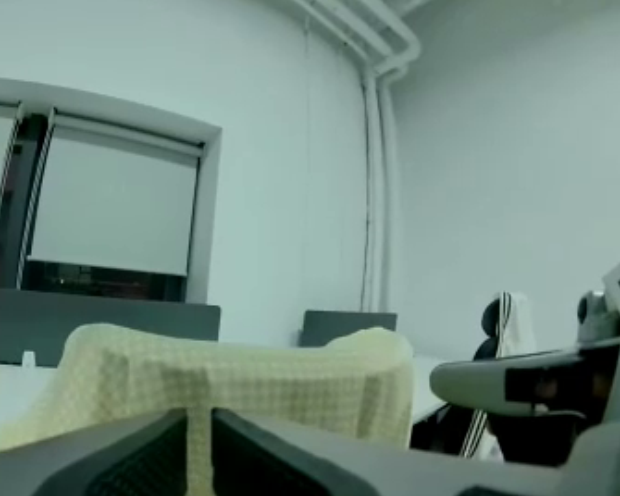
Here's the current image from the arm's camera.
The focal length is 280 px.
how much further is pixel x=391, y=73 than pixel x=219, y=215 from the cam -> 92.4 centimeters
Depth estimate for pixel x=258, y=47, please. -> 135.0 centimeters
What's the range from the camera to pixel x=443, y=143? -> 187.0 centimeters
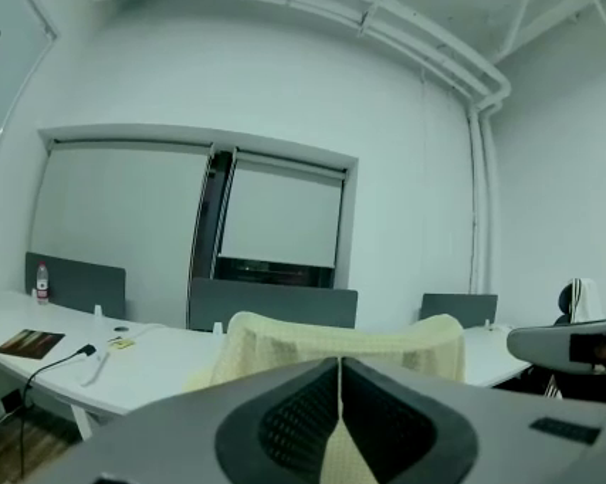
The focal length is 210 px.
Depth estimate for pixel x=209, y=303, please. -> 92.6 centimeters
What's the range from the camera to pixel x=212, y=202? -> 122.8 centimeters
